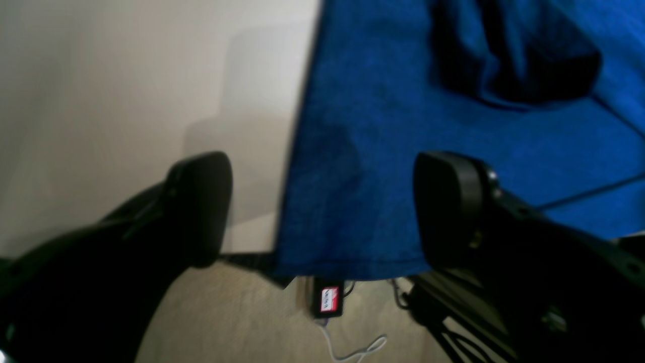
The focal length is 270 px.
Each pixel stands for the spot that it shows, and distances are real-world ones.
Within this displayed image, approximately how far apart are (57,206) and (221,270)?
80.7 cm

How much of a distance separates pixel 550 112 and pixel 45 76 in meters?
0.27

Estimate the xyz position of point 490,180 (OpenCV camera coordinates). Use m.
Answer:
(0.044, -0.001, 0.074)

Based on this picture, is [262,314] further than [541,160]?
Yes

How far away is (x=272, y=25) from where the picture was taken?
12.2 centimetres

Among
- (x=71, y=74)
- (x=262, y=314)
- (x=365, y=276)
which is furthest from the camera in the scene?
(x=262, y=314)

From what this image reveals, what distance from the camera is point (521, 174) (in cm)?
18.6

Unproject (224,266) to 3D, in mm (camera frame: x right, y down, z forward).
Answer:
(-317, 253, 842)

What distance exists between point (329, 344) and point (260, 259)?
3.301ft

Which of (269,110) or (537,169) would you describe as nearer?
(269,110)

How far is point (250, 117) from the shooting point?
0.12m

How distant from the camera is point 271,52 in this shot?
0.404ft

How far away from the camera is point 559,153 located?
0.19 metres

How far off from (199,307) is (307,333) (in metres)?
0.37

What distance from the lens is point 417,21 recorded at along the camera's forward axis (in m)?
0.14

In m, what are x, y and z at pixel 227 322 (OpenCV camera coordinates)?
(-0.317, 0.433, 0.855)

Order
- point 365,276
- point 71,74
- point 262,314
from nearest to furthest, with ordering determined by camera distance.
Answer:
point 71,74, point 365,276, point 262,314

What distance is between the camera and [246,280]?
86.1 centimetres

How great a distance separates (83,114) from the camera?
0.11 m

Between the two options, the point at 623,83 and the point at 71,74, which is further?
the point at 623,83

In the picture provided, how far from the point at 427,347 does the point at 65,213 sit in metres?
1.31

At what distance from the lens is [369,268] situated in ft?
0.49

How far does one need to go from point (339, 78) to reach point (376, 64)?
0.02 m
